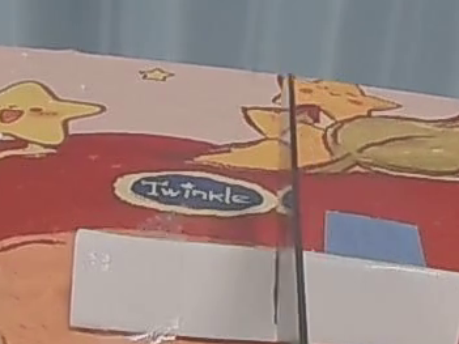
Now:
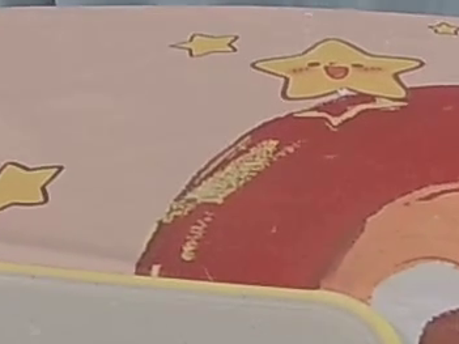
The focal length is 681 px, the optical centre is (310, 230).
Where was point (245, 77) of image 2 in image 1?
out of view
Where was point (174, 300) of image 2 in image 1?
out of view
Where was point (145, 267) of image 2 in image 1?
out of view
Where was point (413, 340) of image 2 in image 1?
out of view
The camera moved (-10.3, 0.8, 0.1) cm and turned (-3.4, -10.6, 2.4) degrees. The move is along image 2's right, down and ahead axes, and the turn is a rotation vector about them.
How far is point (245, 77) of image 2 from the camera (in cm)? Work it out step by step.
In image 1: out of view, so can't triangulate
Depth ≈ 32.4 cm
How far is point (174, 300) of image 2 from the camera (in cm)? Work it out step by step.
In image 1: out of view, so can't triangulate
Depth ≈ 18.5 cm
